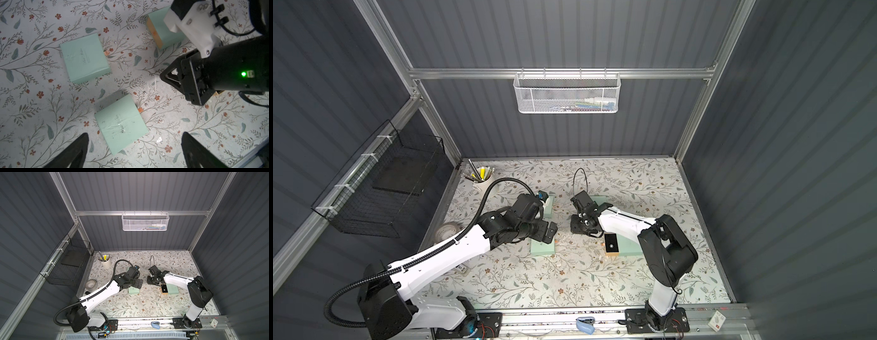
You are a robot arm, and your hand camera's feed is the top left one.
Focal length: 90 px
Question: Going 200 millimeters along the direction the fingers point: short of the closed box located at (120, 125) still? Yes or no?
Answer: No.

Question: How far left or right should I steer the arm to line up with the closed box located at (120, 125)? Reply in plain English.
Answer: Close to 30 millimeters left.

